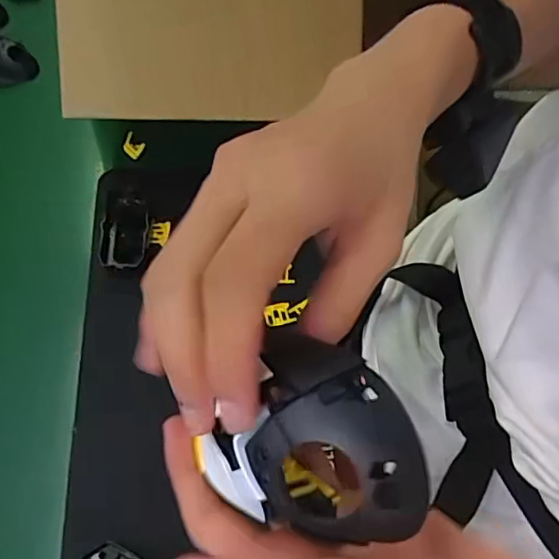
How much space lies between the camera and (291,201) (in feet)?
0.617

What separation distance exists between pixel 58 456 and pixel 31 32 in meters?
0.680

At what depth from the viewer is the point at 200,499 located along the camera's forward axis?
217 mm

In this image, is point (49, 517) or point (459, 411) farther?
point (49, 517)

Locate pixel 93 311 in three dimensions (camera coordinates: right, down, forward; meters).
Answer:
(-0.228, 0.041, 0.682)

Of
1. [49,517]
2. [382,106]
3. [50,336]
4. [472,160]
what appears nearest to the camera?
[382,106]

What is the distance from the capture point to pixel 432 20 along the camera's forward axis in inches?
11.14

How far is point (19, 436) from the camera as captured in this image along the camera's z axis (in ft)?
2.310

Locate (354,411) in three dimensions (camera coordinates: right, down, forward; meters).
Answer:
(0.023, 0.041, 0.168)

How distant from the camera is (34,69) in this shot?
84.6 cm

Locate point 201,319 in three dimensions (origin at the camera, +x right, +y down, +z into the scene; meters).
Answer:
(-0.025, 0.013, 0.177)

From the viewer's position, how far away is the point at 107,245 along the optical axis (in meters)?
0.686

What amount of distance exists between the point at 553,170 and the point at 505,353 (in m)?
0.118

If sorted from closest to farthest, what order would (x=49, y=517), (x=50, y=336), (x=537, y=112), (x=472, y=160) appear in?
(x=472, y=160) → (x=537, y=112) → (x=49, y=517) → (x=50, y=336)

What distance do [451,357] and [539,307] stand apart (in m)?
0.084

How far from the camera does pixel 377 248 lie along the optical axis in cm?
21.6

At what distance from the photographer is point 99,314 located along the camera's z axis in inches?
27.00

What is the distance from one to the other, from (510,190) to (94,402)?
546 mm

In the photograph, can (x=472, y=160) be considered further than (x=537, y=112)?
No

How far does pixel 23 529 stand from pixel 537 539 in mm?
619

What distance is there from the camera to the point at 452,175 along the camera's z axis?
0.309 m

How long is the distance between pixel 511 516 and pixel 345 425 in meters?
0.216

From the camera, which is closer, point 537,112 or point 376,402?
point 376,402
